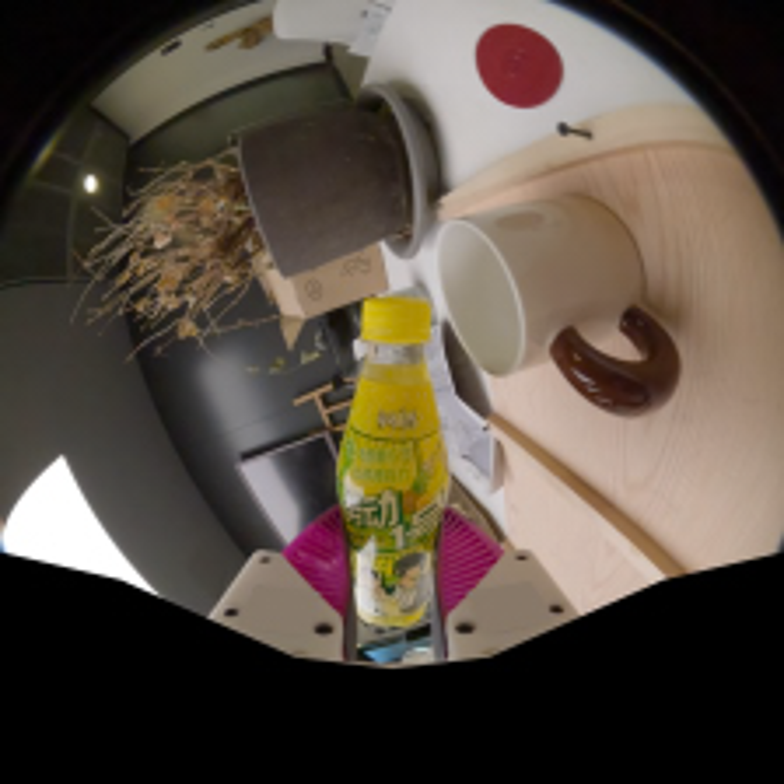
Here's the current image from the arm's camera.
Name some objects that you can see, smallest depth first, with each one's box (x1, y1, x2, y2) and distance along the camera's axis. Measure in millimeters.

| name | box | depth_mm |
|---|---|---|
| white mug | [438, 196, 679, 416] | 104 |
| dark plant pot | [238, 105, 413, 276] | 252 |
| cardboard box | [266, 245, 388, 322] | 671 |

